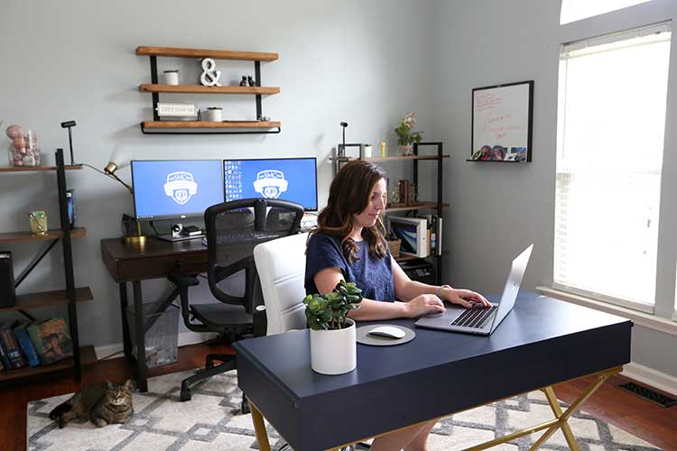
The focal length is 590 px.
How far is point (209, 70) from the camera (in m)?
3.61
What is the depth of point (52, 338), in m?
3.26
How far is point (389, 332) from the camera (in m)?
1.62
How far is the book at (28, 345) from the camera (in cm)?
320.3
